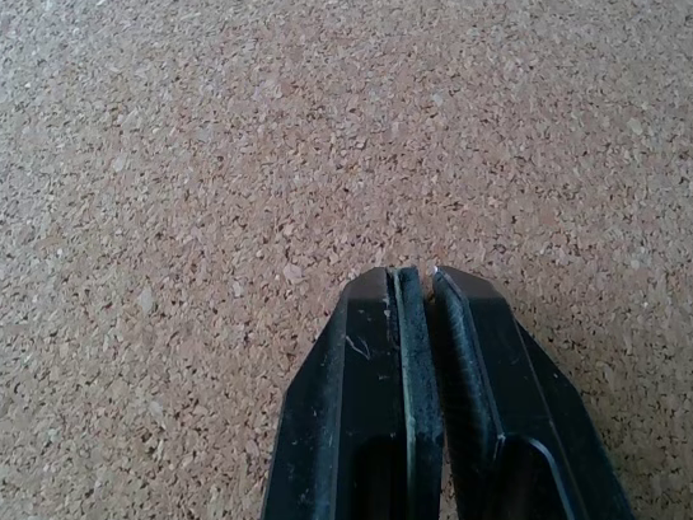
Looking at this photo, what's the depth of the surface at (431,120) in inches?
About 4.9in
What's the depth of the surface at (585,289) in this frame in inches?
About 4.1in
closest to cam between the surface at (303,92) and the surface at (621,477)?
The surface at (621,477)
Depth of the surface at (195,273) from the viewer in inches?
About 4.5in
the depth at the surface at (258,321) in inches?
About 4.3in
